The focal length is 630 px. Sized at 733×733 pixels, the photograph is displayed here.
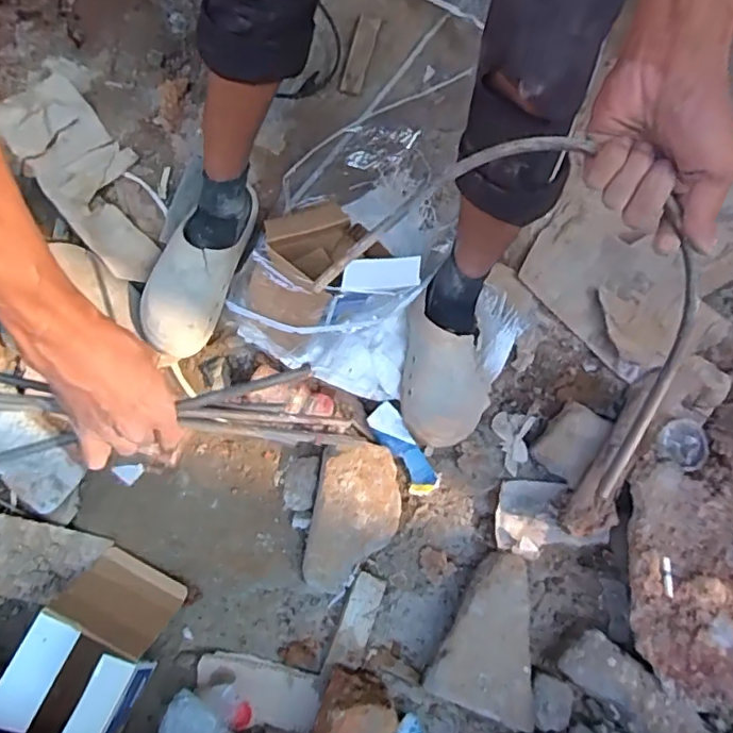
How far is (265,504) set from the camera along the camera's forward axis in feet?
2.785

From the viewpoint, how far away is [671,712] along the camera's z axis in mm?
797

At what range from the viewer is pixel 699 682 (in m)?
0.798

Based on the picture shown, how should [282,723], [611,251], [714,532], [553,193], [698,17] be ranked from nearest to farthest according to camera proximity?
[698,17] → [553,193] → [282,723] → [714,532] → [611,251]

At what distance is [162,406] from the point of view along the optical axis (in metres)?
0.492

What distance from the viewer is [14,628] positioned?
766 mm

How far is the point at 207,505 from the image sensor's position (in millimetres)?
844

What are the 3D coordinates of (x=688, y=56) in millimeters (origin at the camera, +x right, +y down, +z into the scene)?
(194, -187, 387)

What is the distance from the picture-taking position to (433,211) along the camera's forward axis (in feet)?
3.243

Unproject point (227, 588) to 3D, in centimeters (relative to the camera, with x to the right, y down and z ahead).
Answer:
(-18.4, 29.1, 81.7)

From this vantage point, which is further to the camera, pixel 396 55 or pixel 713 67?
pixel 396 55

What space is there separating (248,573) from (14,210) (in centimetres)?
58.9

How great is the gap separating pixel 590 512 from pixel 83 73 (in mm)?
1015

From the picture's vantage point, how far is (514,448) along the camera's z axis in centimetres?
93.3

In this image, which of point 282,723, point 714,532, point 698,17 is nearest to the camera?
point 698,17

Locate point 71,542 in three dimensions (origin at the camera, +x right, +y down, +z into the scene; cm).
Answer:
(-38.0, 22.6, 78.7)

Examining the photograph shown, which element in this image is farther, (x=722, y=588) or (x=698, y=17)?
(x=722, y=588)

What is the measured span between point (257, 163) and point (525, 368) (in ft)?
1.717

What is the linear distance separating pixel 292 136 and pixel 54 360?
687 mm

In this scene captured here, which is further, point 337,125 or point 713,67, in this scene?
point 337,125

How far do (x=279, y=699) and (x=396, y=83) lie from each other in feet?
3.125

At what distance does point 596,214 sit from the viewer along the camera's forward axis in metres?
1.004

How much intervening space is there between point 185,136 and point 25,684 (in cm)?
77.0
